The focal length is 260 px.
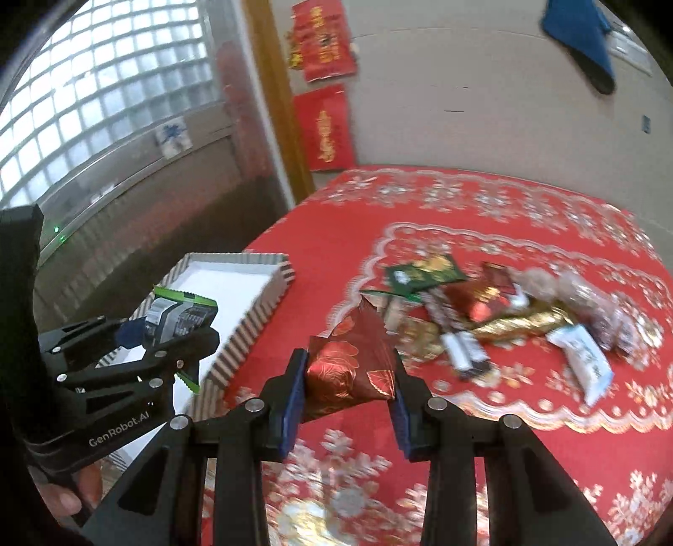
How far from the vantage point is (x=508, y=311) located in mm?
213

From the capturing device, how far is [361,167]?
0.668 meters

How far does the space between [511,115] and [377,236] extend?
48.1 cm

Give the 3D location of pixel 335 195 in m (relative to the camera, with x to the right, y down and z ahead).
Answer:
(-0.017, -0.205, 0.542)

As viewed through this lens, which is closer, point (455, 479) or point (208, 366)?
point (455, 479)

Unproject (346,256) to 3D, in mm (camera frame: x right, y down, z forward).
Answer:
(5, -47, 366)

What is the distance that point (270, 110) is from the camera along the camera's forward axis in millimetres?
598

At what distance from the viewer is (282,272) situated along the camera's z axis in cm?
31.5

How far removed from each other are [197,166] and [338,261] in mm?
450

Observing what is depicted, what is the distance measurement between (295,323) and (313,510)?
0.199 m

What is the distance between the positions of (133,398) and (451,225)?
1.403ft

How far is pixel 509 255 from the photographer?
0.308 meters

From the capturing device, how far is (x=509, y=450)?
49 mm

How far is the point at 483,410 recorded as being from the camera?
0.584 ft

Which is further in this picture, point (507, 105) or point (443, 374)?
point (507, 105)

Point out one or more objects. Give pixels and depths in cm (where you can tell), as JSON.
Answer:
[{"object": "dark bar", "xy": [457, 342], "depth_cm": 18.5}, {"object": "long gold wrapper", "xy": [526, 324], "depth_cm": 20.3}, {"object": "red foil wrapper", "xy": [480, 300], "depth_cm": 21.7}, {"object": "white packet", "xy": [587, 363]}, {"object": "dark green packet", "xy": [425, 271], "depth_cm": 29.6}]

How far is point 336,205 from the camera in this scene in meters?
0.506

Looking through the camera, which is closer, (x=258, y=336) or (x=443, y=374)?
(x=443, y=374)
